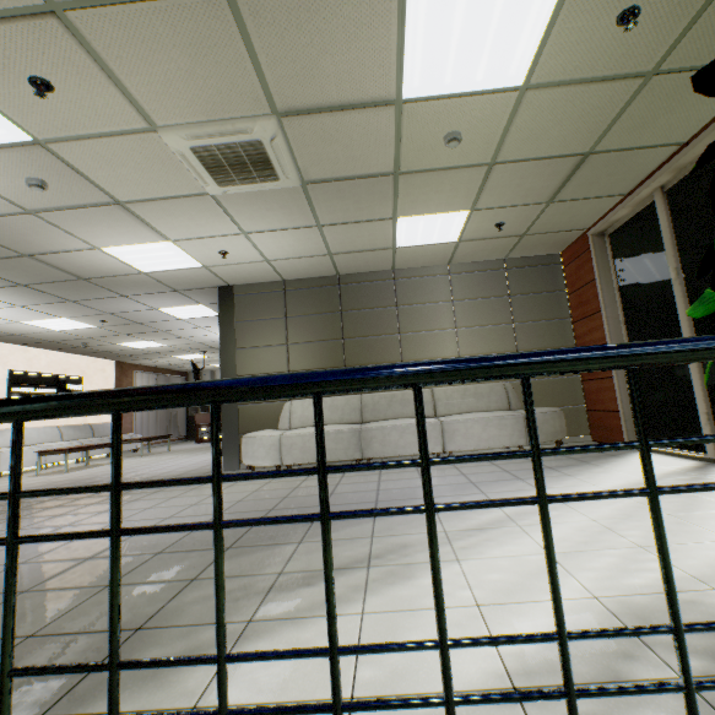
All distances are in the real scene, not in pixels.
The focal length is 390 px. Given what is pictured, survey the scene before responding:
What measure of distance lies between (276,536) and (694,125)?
5.29m

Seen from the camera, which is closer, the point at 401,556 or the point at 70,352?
the point at 401,556

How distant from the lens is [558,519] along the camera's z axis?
107 inches

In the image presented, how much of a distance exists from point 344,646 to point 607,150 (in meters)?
4.91

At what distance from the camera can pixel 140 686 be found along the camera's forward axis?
4.65 feet

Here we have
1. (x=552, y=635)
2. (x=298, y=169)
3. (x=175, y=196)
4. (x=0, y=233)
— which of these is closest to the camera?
(x=552, y=635)

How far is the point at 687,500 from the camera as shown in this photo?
2.84 m

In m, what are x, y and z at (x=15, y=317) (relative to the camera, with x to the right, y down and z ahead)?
(-6.95, -0.84, 8.22)

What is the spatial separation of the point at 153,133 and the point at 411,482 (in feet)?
13.7

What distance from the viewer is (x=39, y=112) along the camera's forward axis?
300cm

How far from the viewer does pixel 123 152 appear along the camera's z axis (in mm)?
3507

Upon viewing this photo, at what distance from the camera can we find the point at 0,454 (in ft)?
30.2

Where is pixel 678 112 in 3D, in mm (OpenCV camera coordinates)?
(2936, -2240, 3419)

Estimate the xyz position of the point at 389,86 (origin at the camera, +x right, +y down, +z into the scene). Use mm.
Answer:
(250, -2082, 2946)

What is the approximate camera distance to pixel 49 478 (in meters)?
8.14

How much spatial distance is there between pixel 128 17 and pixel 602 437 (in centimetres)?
723

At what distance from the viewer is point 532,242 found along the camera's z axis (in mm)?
6233

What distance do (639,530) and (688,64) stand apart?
3.48 meters

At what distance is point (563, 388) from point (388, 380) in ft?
21.8

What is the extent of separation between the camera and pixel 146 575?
2436mm

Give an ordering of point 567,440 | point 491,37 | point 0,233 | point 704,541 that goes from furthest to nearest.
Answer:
point 567,440 → point 0,233 → point 491,37 → point 704,541

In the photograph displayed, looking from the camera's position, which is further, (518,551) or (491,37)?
(491,37)

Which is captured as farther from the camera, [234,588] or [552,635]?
[234,588]
